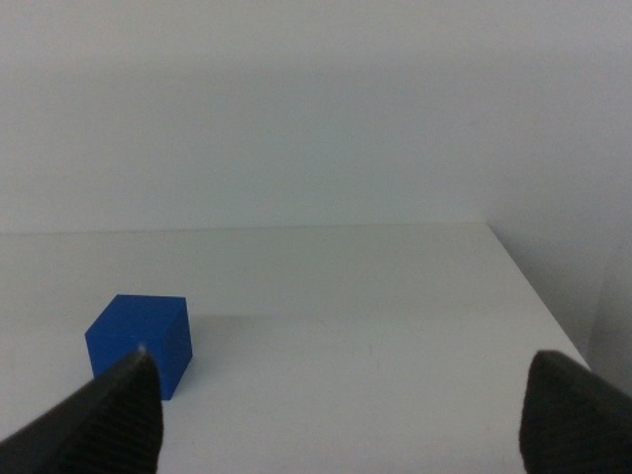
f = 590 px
(1) How far apart are pixel (x=468, y=82) and pixel (x=171, y=281) in real space, point to point, in mm? Leave out the unit.
Solution: 352
(2) Estimate how far from the lens pixel (x=113, y=403) is. Answer in mm. Leave out the unit.
Solution: 94
(3) How far does the camera sit from pixel (x=453, y=102), in mm? Leave out the unit.
Solution: 612
(4) Along the viewing direction, how far away is pixel (x=614, y=23), in mm? Leave out the unit.
Solution: 583
